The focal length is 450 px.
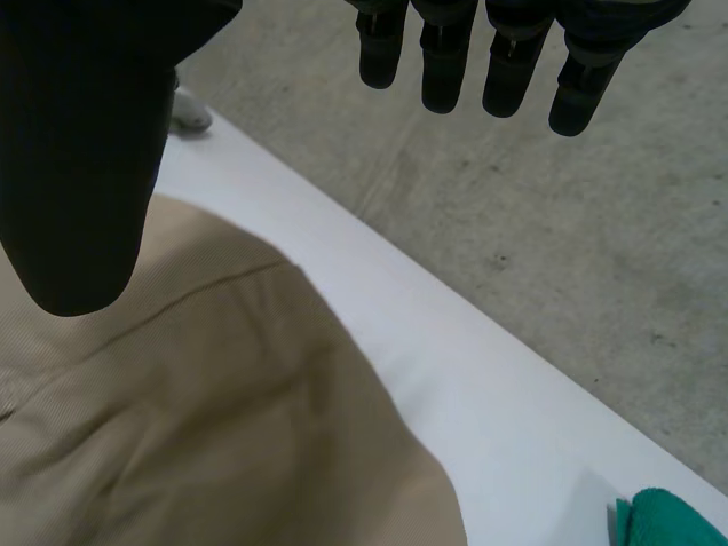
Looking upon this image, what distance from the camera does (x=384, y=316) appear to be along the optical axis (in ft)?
1.548

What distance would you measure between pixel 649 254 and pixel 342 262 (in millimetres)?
358

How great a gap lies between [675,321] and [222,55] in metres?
0.767

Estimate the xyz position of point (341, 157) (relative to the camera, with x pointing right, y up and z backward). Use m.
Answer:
(-0.034, 0.175, -0.682)

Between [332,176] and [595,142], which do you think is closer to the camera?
[595,142]

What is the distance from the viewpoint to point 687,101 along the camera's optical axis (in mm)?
482

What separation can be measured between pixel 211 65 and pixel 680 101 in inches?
27.03

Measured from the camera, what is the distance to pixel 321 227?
588 millimetres

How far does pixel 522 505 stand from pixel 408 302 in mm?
249

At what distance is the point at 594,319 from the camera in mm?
563

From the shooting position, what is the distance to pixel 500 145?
1.887 ft

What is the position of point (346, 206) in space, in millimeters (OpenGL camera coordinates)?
(-27, 102, -692)

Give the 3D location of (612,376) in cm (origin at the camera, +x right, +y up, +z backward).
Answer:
(31.2, -12.9, -56.5)

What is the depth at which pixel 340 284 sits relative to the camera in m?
0.486

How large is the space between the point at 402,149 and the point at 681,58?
0.330m

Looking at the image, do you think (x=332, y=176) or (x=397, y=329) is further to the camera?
(x=332, y=176)

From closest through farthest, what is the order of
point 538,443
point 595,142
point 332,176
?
point 538,443, point 595,142, point 332,176

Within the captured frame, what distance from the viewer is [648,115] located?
0.499 meters

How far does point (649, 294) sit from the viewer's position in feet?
1.741

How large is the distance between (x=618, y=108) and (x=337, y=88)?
37.4 cm

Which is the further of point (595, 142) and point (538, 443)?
point (595, 142)

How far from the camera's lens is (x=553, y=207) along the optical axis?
560 mm

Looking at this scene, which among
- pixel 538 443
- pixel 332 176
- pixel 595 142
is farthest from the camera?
pixel 332 176
